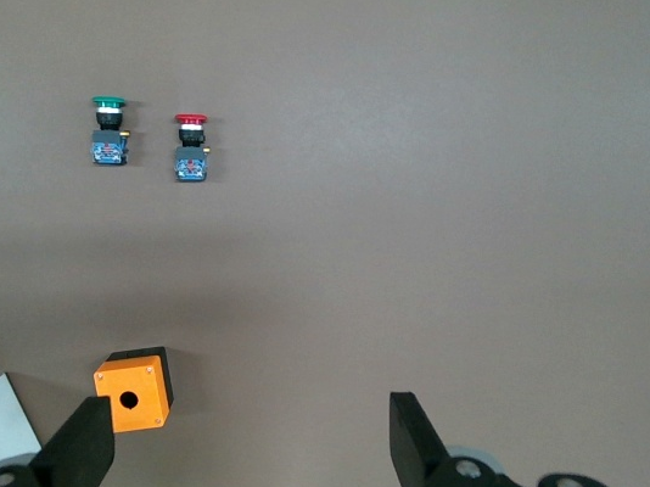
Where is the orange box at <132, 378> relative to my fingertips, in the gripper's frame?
left: 0.164 meters, down: 0.159 meters, forward: 0.377 meters
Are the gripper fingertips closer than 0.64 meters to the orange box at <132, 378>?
yes
